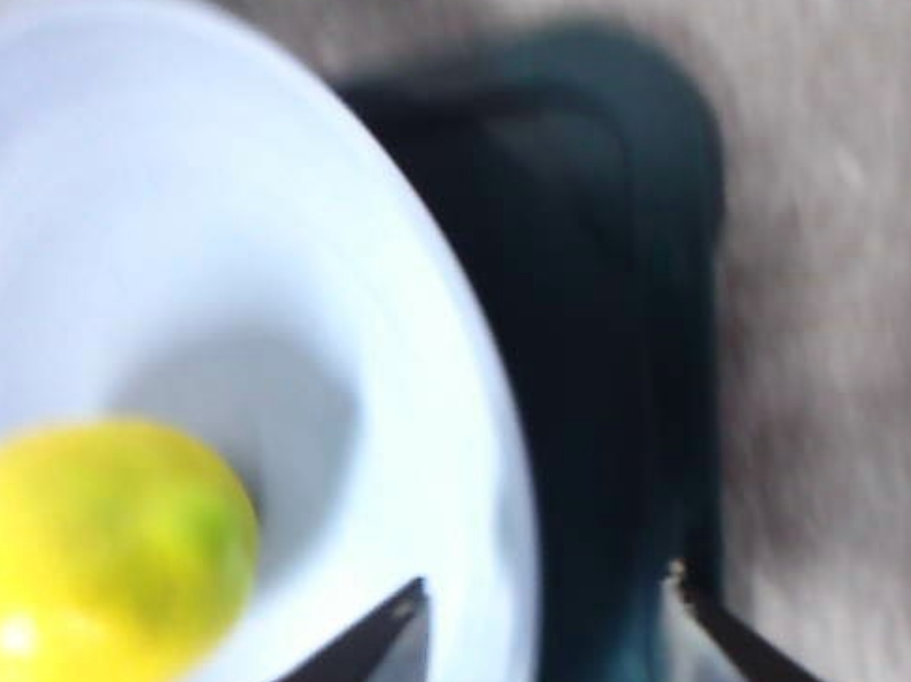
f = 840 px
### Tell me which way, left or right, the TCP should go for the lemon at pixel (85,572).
left

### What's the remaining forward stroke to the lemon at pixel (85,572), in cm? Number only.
1.0

